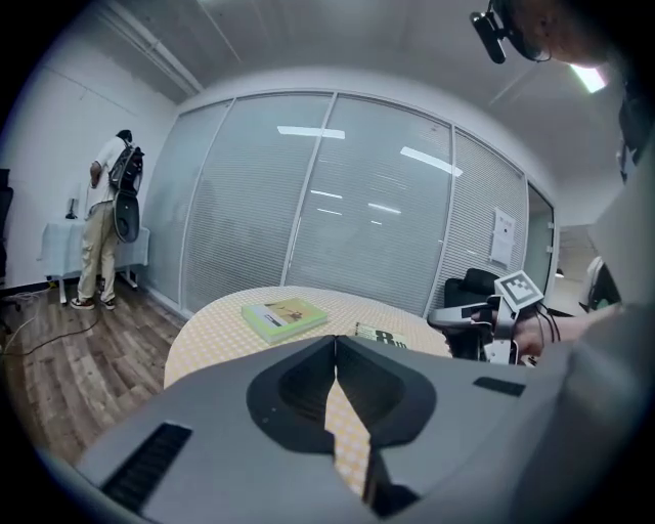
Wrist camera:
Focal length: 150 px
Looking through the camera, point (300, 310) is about 49.5 cm away.
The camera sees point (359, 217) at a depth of 103.5 cm.
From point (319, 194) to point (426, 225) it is 80.1 cm.
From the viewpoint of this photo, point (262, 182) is 105.6 cm away.
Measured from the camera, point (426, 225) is 100.5 cm away.
